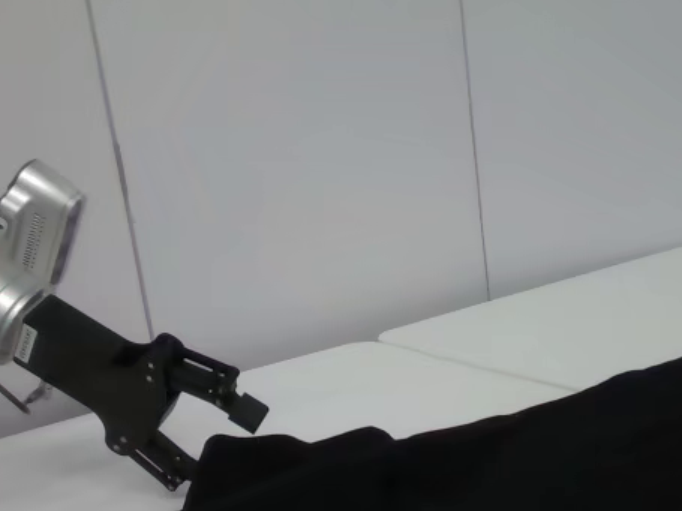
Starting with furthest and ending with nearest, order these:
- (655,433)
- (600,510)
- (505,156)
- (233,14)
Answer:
(505,156) > (233,14) > (655,433) > (600,510)

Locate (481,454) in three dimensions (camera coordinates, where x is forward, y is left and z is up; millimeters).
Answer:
(567, -88, -125)

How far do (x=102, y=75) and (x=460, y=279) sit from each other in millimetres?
449

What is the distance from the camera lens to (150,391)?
0.57 metres

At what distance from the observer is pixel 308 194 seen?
94.5 centimetres

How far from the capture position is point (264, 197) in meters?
0.92

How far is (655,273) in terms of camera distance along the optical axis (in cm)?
105.1

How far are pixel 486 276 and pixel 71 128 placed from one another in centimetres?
48.9

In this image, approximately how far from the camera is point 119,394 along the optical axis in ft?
1.88

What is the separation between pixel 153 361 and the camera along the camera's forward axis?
1.874 ft

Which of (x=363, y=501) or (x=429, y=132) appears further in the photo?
(x=429, y=132)

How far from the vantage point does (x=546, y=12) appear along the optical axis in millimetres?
1053

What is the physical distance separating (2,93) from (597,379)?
0.56 metres

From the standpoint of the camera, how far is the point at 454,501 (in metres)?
0.50

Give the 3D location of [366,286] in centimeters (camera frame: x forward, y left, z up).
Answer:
(98.6, -2.8, -3.4)

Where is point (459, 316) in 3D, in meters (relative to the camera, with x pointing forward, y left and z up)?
(0.975, -0.127, -0.066)

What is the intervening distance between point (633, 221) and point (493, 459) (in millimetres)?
665

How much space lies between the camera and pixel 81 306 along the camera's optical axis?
848 millimetres

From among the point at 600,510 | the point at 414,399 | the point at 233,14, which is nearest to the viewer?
the point at 600,510

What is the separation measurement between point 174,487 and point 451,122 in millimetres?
566

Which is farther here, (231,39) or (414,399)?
(231,39)

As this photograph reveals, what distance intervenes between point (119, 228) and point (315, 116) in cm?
23.2

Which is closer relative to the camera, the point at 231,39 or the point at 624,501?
the point at 624,501
